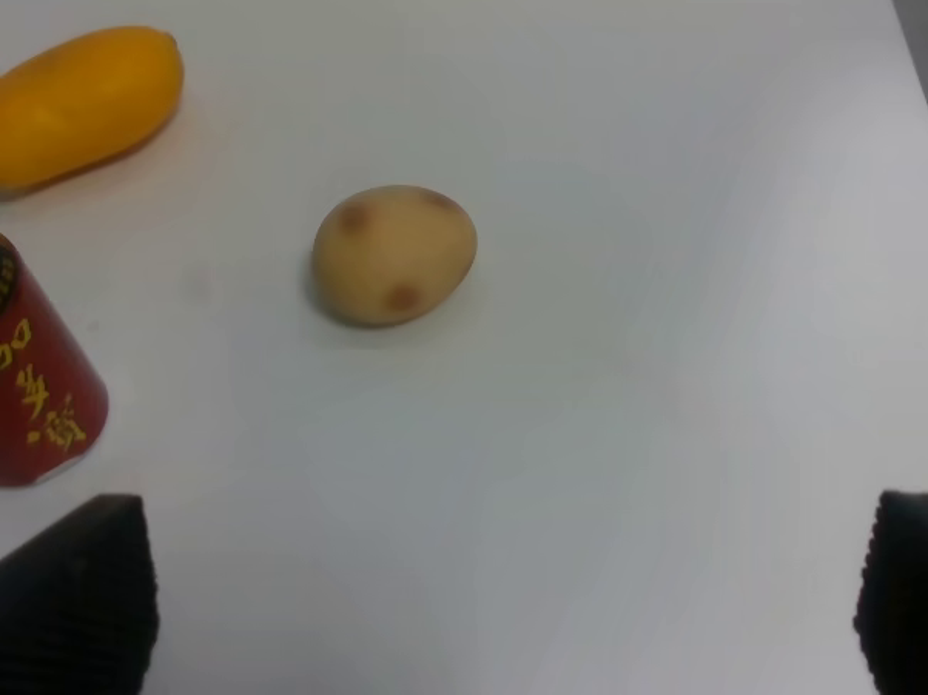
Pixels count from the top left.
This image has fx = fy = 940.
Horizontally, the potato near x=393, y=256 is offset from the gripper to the left.
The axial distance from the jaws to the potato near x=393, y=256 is 29cm.
